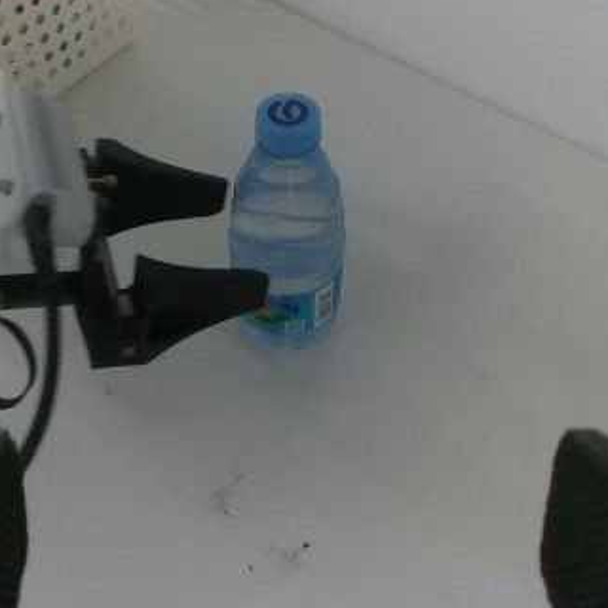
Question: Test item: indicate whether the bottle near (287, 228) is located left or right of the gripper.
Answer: Hmm, right.

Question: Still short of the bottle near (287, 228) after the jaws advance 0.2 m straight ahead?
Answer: yes

